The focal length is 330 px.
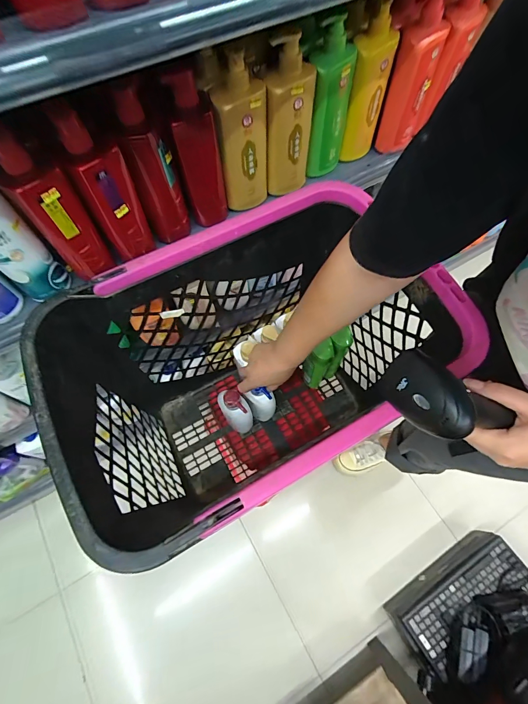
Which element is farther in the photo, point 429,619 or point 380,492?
point 380,492

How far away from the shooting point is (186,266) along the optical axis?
0.528 meters

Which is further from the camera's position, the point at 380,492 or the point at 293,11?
the point at 380,492

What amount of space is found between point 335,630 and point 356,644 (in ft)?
0.220

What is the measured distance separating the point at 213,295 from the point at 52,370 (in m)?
0.282

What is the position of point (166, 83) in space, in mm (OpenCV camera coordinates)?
(-133, -367, 455)

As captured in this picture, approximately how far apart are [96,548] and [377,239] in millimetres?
415

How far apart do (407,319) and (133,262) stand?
0.446m

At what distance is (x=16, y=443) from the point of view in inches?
33.68

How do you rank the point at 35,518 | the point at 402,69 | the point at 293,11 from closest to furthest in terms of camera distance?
the point at 293,11
the point at 402,69
the point at 35,518

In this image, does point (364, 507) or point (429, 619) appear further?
point (364, 507)

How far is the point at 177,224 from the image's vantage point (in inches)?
23.91

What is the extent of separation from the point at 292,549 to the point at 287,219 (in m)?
1.033

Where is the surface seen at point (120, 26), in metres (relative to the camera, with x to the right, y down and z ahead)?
(-0.144, -0.326, 0.335)

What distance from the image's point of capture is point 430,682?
2.742ft

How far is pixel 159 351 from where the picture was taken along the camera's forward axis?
0.651 metres

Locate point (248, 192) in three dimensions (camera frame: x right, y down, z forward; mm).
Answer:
(-29, -304, 638)

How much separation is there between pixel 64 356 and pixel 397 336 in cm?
55.1

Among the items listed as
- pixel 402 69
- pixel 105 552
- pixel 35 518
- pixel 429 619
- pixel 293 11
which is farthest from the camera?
pixel 35 518

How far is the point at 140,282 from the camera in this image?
49.9 centimetres

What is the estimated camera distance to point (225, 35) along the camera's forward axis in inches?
14.69

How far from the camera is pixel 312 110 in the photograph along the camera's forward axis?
562mm

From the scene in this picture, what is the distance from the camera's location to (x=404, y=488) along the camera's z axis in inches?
45.10
